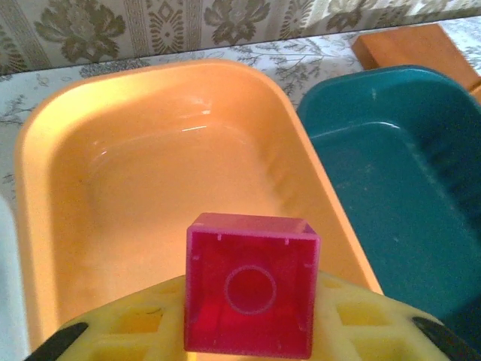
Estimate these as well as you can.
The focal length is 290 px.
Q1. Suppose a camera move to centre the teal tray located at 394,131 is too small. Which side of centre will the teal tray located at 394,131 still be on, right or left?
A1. right

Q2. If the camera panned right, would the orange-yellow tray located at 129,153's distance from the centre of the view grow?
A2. yes

